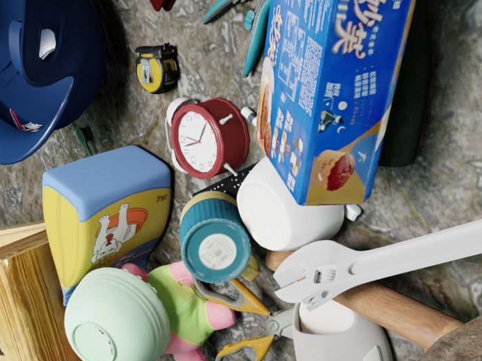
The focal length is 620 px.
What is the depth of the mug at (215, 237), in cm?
73.0
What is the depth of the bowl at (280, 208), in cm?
66.4
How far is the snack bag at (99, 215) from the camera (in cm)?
88.0
